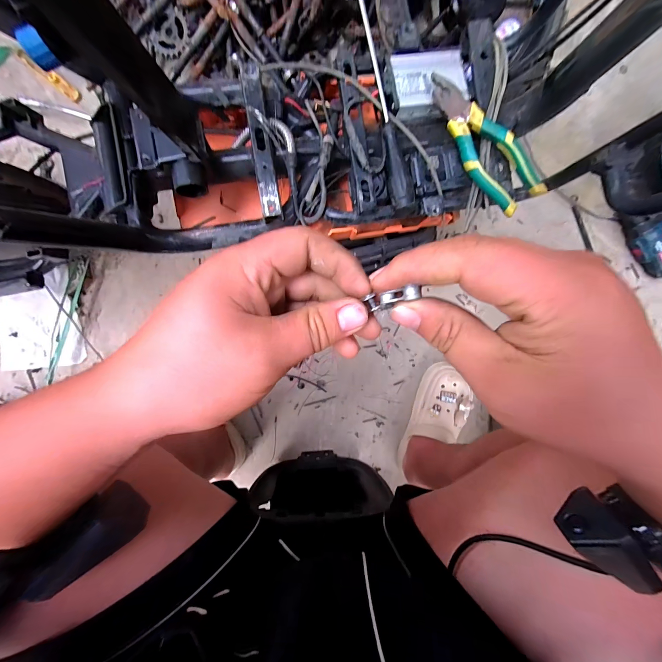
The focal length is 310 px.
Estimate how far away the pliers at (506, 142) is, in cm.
37.4
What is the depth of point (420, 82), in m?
0.388
